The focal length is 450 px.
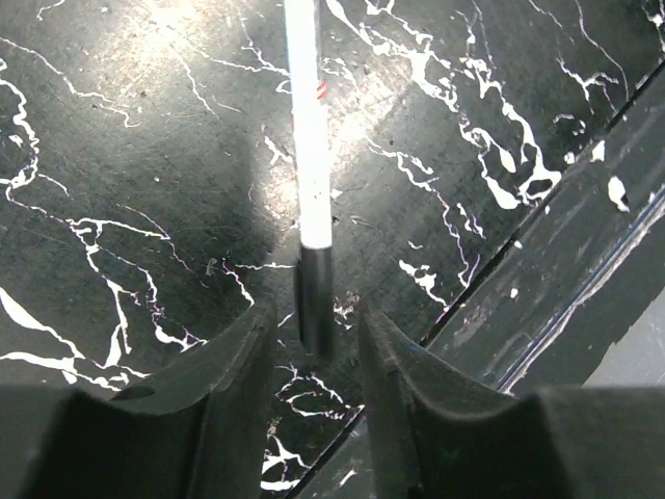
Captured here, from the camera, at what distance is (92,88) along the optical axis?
17.8 cm

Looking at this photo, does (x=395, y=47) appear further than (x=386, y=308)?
No

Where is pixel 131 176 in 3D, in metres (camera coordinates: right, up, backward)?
(-0.086, 0.031, -0.190)

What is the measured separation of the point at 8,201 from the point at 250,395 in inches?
5.69

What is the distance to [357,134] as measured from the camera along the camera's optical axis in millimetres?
217

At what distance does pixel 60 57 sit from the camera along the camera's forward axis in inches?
6.75

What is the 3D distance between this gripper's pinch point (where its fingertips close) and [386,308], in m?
0.103

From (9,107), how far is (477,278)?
9.43 inches

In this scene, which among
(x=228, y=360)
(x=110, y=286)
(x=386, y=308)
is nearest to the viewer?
(x=228, y=360)

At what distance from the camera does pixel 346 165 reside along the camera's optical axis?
21.8 centimetres

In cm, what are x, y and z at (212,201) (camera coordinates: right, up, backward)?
(-5.4, 2.2, -20.3)

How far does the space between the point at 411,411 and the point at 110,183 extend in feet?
0.550

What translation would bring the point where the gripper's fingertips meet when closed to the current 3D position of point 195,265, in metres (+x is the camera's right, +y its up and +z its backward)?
(-0.058, 0.012, -0.058)

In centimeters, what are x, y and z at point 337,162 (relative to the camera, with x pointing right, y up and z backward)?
(0.2, 4.2, -21.6)

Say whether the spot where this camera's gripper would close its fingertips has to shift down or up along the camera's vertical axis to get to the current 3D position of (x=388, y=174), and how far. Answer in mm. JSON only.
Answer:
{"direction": "up", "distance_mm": 57}

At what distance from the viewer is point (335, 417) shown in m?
0.252

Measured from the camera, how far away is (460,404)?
6.5 cm

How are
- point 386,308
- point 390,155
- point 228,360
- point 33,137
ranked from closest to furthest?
point 228,360 < point 33,137 < point 390,155 < point 386,308

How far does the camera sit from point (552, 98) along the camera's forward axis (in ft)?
0.806

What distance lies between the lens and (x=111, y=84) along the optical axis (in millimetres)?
179

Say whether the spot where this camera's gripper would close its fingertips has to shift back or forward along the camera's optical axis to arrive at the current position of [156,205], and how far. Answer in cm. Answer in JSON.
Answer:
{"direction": "forward", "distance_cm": 4.7}

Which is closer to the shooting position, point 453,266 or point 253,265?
point 253,265

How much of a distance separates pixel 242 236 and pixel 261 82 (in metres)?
0.070

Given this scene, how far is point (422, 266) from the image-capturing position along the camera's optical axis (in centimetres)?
24.5

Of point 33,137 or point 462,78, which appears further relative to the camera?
point 462,78

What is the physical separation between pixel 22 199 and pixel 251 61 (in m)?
0.111

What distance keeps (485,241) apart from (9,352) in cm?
24.2
